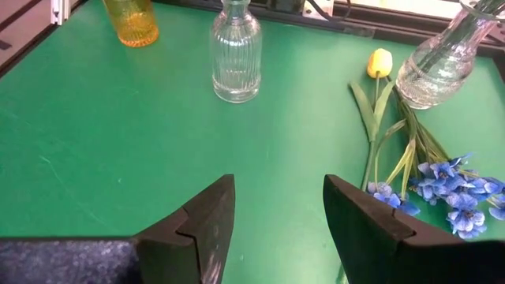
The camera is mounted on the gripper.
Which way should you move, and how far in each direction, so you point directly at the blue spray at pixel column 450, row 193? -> Adjust 18.5 centimetres to the right and 8.0 centimetres down.
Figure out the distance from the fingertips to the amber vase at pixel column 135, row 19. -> 38.0 centimetres from the fingertips.
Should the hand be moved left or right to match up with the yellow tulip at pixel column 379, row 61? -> Right, judging by the image.
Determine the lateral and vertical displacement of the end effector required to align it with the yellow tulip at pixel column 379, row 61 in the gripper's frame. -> Aligning the claw with the yellow tulip at pixel column 379, row 61 in the gripper's own frame takes 17.0 centimetres to the right and 3.9 centimetres up.
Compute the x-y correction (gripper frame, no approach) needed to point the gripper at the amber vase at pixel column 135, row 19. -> In the gripper frame, pointing the fingers straight at the amber vase at pixel column 135, row 19 calls for a shift of 18.9 centimetres to the left and 9.7 centimetres up.
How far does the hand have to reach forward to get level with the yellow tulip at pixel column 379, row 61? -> Something like 29.1 centimetres.
